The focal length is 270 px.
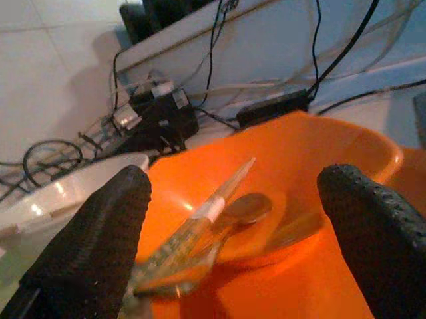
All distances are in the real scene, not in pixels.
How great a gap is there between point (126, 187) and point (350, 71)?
1.542ft

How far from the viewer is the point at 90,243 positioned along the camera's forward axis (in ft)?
0.202

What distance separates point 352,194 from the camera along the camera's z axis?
7.9cm

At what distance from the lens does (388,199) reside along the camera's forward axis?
0.069 m

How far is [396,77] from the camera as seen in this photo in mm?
412

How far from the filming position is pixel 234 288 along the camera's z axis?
0.167 metres

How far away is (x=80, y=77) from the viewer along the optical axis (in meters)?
0.659

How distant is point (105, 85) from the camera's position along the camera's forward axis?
2.334 ft

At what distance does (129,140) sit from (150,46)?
305mm

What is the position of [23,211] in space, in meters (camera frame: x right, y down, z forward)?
(-0.212, 0.059, 0.297)

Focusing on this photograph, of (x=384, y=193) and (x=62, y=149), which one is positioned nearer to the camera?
(x=384, y=193)

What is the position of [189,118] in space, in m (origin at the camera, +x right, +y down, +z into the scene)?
(-0.057, -0.091, 0.603)

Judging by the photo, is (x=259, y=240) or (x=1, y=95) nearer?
(x=259, y=240)

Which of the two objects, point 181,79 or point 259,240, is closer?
point 259,240

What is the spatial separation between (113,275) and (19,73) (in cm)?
65.3

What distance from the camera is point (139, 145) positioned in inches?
17.83

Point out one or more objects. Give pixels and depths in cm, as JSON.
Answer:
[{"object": "orange bowl", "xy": [279, 193], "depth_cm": 23.6}, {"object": "spoon", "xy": [243, 209], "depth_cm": 22.9}]

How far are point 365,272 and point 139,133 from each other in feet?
1.479
